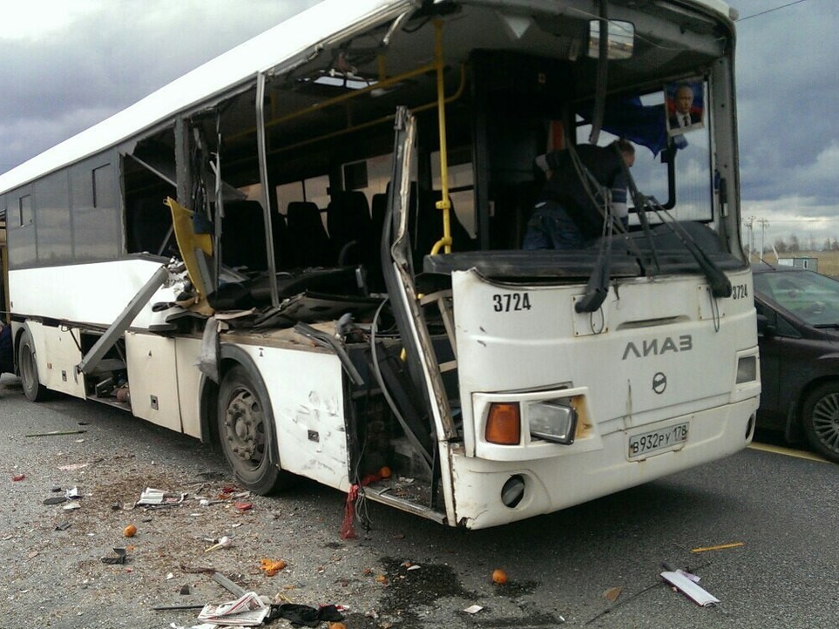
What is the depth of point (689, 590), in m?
3.93
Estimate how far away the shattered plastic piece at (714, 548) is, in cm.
453.1
